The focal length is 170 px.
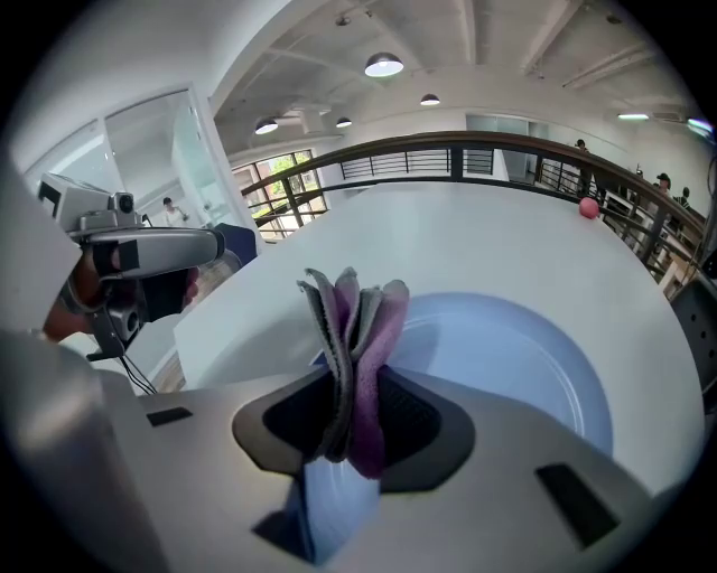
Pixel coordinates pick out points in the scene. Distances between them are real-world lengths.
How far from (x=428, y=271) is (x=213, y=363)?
1.110 feet

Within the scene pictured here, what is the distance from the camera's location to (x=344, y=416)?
0.086 m

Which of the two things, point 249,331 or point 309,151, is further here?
point 309,151

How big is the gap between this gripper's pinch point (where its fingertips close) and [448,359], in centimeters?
10.0

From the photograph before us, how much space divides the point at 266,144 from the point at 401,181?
17.750 feet

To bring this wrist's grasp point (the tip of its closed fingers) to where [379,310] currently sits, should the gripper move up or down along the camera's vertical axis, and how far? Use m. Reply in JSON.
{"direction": "up", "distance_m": 0.036}

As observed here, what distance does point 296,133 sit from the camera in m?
4.027

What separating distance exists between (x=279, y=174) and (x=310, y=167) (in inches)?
16.59

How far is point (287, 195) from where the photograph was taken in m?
1.425

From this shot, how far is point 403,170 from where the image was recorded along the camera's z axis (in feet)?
17.832

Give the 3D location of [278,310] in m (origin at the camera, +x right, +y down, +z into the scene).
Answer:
(-0.119, 0.042, 0.237)

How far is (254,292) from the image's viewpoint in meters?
0.284

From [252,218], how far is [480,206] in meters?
2.277

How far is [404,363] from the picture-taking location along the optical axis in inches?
5.85

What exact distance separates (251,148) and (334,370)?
5.970 m

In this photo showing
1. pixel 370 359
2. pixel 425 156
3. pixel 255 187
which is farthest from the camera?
pixel 425 156

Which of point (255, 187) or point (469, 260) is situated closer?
point (469, 260)

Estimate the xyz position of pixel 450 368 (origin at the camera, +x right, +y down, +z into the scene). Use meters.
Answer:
(0.085, 0.079, 0.134)

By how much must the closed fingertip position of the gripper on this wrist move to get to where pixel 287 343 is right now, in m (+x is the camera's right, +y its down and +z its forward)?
(-0.079, 0.021, 0.085)

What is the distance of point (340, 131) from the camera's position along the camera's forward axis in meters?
5.219

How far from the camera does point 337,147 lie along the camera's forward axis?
18.482ft

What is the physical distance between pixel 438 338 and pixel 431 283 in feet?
0.303

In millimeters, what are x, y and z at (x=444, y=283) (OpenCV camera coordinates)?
(120, 2, 221)

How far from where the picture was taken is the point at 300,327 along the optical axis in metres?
0.207

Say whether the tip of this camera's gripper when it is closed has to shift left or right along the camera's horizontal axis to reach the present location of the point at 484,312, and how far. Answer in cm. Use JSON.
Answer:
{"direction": "right", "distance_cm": 14.0}

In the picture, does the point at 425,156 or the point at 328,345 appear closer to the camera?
the point at 328,345

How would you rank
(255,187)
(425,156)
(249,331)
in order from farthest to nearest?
(425,156) → (255,187) → (249,331)
